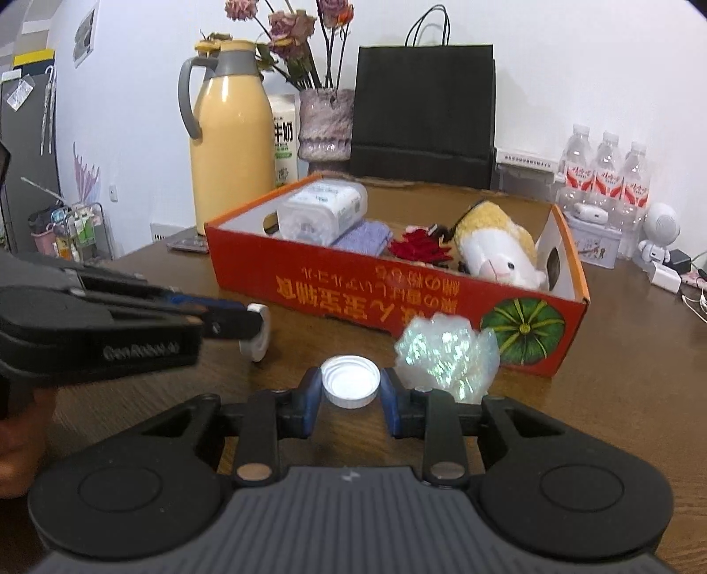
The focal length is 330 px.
From where the camera sits, does the surface at x=302, y=116 lie nearer than the surface at x=191, y=66? No
Looking at this photo, what's the depth of the surface at x=428, y=550 in cm? Round it. Write numbers in words. Four centimetres
Is the surface at x=274, y=204 nearer the camera than the surface at x=497, y=224 is? No
Say the depth of the surface at x=421, y=88. [cm] Round it. Write numbers in words. Forty-six centimetres
What is the depth value of the surface at x=203, y=326 in cm? Round it. Write numbers in words. Twelve centimetres
How far is the surface at x=421, y=88 away from the surface at x=203, y=326 in cm? Round it. Write numbers in words. Fifty-three centimetres
